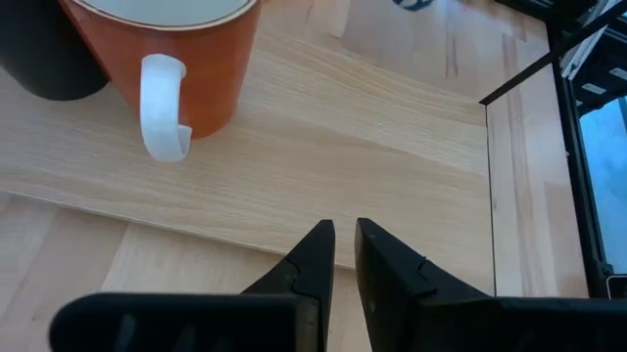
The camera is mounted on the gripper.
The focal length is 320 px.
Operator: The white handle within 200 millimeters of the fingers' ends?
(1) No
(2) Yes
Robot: 2
